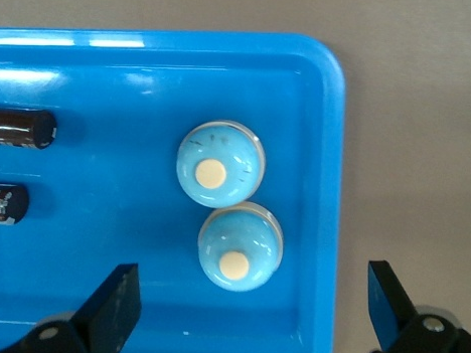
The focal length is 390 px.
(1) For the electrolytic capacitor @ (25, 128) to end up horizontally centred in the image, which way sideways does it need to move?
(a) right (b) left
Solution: a
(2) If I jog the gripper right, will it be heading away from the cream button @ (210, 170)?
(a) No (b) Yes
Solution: b
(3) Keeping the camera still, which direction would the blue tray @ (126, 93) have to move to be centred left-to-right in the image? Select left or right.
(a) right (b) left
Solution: a
